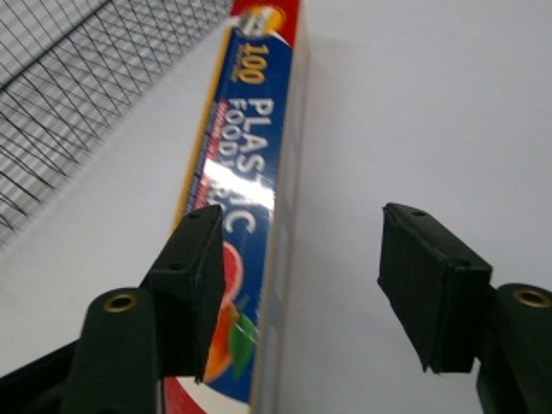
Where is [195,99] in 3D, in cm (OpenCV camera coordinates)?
(-6.6, -8.9, 30.7)

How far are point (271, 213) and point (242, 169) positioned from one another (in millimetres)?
30

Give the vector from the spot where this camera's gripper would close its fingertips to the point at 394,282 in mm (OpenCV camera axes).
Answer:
(22, 12, -20)

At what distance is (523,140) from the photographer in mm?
240

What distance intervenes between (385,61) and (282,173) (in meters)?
0.158

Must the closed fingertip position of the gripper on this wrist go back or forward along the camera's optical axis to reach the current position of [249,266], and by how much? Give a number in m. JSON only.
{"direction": "forward", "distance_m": 0.054}

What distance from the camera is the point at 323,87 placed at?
28.9 cm

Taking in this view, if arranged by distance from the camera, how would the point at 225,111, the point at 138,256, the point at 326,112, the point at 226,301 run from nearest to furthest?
the point at 226,301
the point at 225,111
the point at 138,256
the point at 326,112

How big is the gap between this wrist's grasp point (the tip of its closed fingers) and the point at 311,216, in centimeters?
12.6

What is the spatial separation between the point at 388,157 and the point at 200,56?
7.70 inches

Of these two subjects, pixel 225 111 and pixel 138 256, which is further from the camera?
pixel 138 256

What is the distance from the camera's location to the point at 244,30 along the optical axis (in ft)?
0.820

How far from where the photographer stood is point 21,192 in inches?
11.33

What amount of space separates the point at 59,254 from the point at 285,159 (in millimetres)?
170

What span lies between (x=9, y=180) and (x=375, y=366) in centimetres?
30.0

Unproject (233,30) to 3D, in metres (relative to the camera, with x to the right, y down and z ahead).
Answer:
(-0.029, -0.119, 0.252)

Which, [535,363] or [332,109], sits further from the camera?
[332,109]

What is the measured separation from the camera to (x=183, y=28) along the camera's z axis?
14.18 inches

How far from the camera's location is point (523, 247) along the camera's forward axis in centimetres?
20.8

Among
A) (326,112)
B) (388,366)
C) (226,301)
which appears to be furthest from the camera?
(326,112)

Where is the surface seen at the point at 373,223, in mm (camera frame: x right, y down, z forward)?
(59, 10, 229)

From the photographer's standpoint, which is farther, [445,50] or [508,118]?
[445,50]

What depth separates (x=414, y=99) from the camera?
0.269 meters

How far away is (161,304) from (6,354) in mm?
220

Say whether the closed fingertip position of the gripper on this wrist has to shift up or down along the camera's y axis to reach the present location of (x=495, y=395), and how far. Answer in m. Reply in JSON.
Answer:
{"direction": "down", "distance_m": 0.026}

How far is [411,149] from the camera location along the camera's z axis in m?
0.249

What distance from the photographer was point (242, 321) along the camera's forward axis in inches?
6.12
